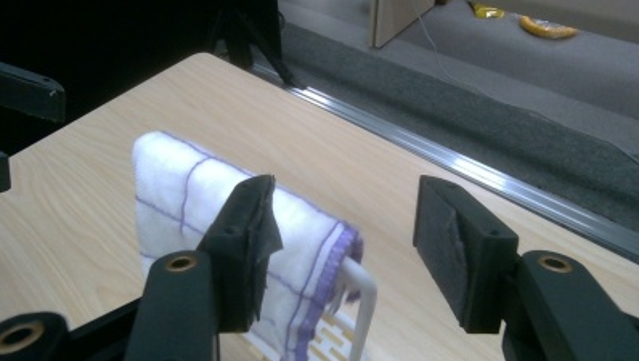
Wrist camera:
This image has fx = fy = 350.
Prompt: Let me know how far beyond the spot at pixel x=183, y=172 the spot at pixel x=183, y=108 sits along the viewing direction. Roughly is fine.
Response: 14 in

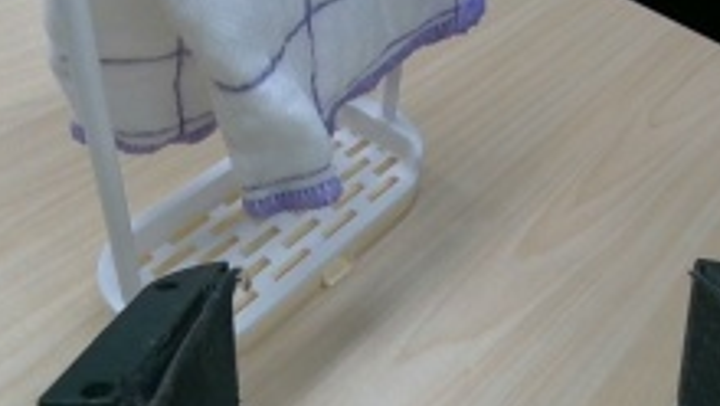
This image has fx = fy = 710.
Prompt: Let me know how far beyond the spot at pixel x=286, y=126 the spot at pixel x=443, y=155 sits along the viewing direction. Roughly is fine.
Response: 8 in

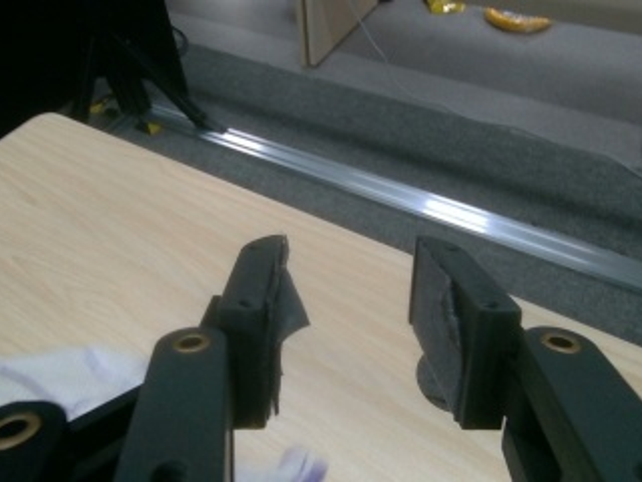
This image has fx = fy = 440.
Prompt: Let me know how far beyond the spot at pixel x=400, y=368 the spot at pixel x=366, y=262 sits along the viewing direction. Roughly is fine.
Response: 2 in

